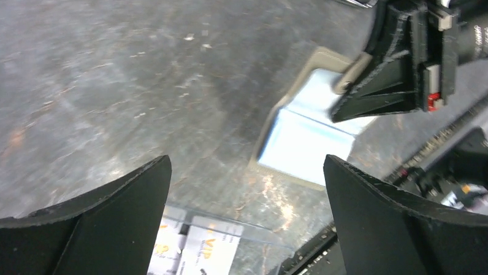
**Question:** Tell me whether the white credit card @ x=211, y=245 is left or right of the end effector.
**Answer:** left

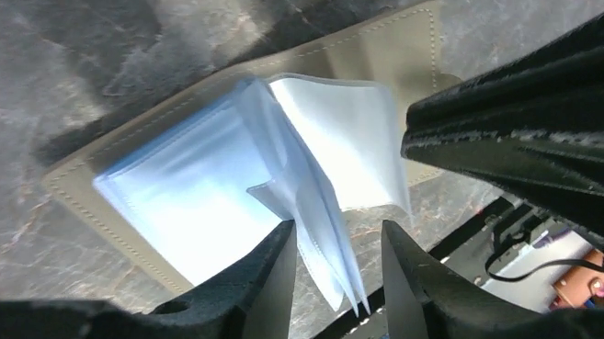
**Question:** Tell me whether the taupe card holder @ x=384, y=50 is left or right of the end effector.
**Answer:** right

